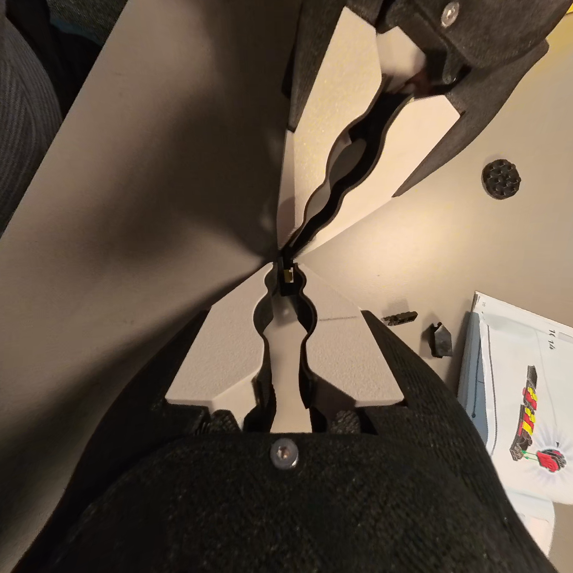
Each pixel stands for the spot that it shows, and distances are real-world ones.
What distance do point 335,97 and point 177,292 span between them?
12.8cm

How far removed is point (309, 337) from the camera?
0.08 m

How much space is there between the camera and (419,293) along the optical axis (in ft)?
0.58

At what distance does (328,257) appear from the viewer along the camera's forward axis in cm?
16.7

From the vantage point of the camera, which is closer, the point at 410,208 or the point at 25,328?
the point at 25,328

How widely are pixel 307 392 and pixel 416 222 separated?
162mm

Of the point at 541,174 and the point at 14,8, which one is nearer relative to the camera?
the point at 541,174

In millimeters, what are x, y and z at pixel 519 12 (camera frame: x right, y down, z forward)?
(79, -93, 82)

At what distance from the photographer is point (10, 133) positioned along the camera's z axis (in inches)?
7.46

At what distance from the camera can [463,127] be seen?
106 mm

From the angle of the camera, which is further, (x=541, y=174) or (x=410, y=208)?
(x=541, y=174)

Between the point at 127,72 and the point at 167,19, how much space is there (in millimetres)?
47

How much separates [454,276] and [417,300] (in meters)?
0.04

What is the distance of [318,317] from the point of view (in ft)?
0.30

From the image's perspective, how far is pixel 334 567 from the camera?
0.04 meters

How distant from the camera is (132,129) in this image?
14.9 cm

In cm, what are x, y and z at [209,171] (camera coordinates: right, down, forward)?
(-5.0, -7.5, 15.6)

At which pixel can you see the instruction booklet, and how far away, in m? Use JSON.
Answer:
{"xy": [527, 403], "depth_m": 0.161}
